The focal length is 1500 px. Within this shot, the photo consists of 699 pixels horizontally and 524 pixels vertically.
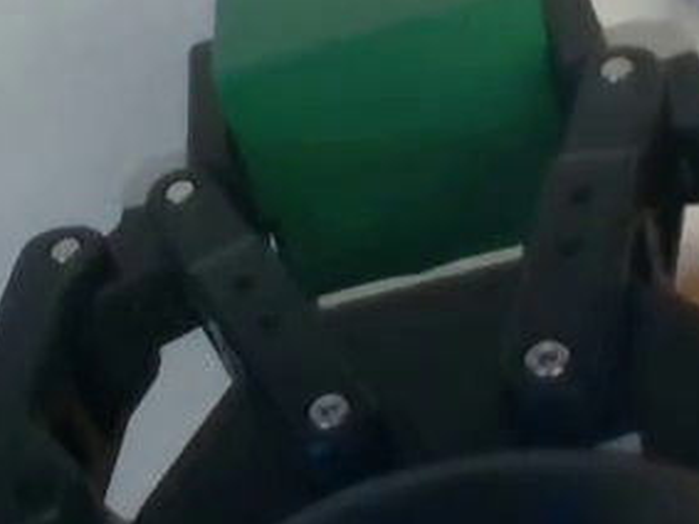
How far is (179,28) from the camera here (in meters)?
0.405

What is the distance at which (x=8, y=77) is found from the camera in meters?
0.414

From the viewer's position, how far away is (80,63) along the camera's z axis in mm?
411

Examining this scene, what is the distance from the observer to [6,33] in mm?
406

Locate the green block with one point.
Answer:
(386, 102)

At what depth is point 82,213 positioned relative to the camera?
43.7cm

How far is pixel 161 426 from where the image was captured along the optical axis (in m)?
0.481
